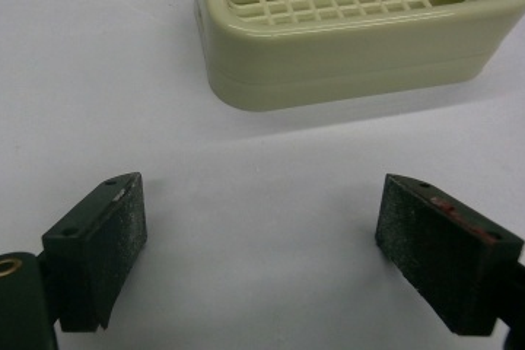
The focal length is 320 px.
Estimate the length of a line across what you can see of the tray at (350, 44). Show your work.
Physical span: about 11.3 cm
Edges: (204, 55), (490, 55)
Span in the image = 490 - 204 = 286 px
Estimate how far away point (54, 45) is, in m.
0.146
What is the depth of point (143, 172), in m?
0.114
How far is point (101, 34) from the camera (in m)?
0.149
